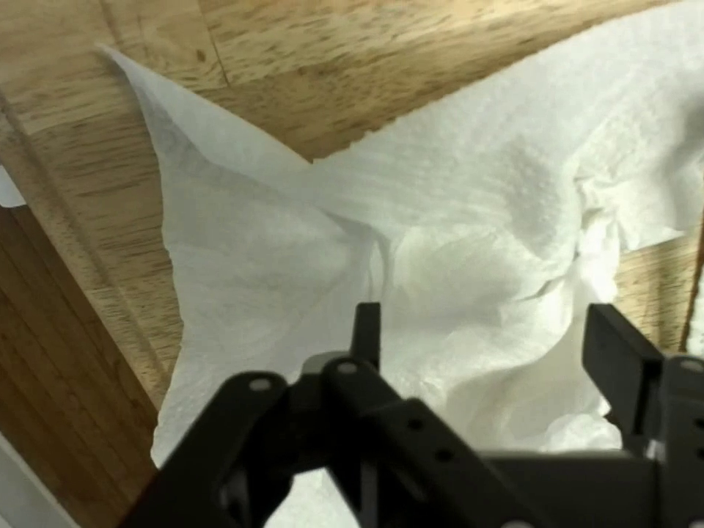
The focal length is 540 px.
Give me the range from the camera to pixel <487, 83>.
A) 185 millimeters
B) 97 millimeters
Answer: A
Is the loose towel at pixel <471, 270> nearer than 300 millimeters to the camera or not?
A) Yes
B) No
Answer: A
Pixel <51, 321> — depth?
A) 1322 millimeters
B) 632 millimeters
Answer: A
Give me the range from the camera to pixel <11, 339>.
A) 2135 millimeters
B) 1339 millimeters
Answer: B
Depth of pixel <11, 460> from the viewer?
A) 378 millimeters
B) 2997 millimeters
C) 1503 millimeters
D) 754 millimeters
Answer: C
